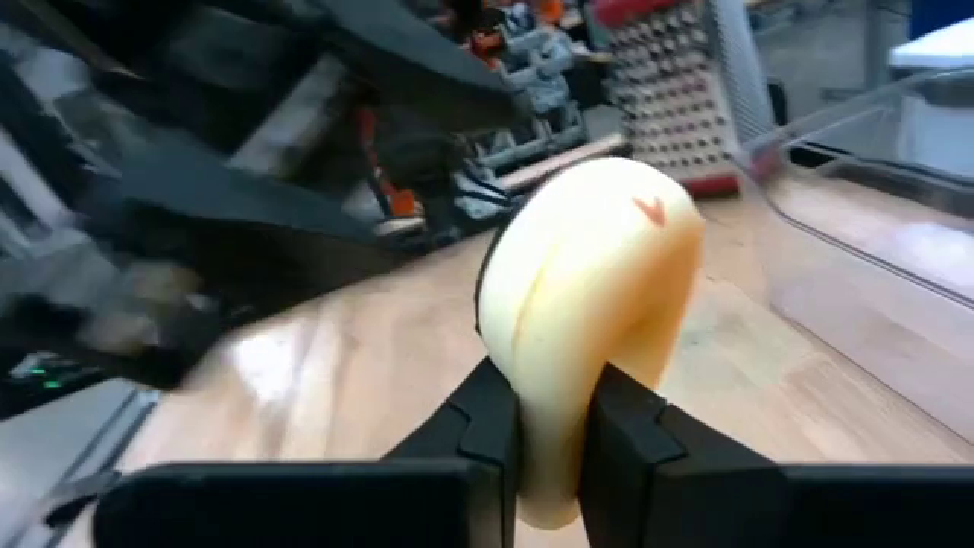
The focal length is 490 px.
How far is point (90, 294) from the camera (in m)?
0.137
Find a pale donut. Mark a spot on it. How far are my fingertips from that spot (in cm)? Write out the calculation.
Where the fingertips would meet: pixel (537, 361), depth ≈ 10.9 cm
Pale donut: pixel (586, 279), depth ≈ 7.9 cm
Ahead = object depth − fingertip depth = 7.9 − 10.9 = -3.0 cm
Right of the fingertips ≈ 0.5 cm
Down from the fingertips ≈ -1.8 cm
Distance = √(ahead² + right² + down²) = √((-3.0)² + 0.5² + (-1.8)²) = 3.5 cm
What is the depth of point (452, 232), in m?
0.611
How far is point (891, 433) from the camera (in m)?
0.237
